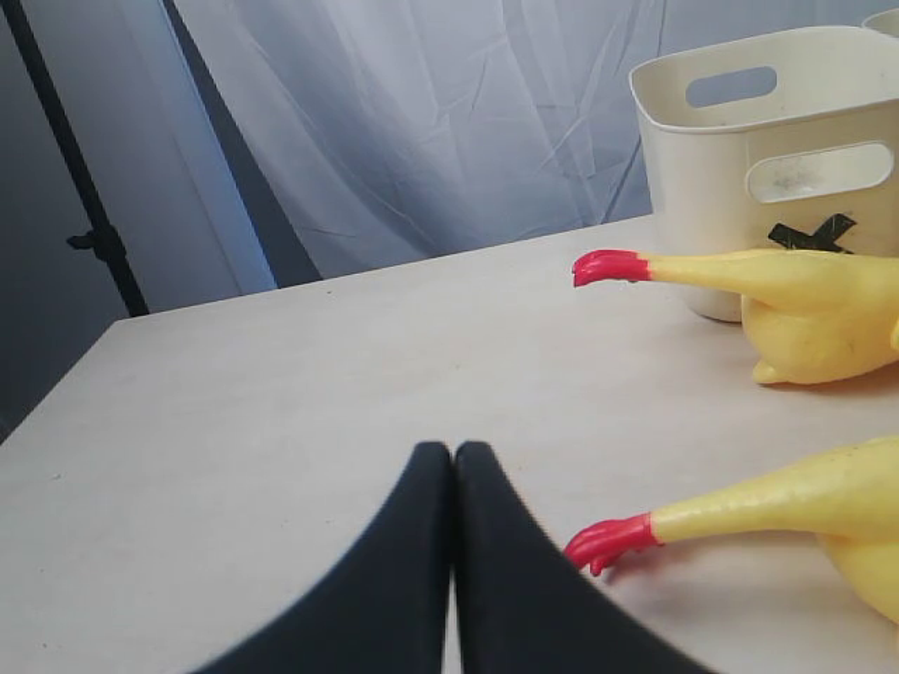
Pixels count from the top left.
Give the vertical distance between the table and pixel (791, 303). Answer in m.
0.065 metres
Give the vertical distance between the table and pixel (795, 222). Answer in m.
0.078 metres
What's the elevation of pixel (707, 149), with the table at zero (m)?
0.134 metres
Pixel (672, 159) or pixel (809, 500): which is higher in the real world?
pixel (672, 159)
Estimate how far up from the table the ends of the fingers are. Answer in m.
0.199 metres
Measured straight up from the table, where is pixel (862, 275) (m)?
0.074 metres
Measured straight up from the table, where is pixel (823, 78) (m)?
0.108 metres
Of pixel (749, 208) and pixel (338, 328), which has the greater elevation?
pixel (749, 208)
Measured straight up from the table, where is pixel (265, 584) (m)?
0.000 metres
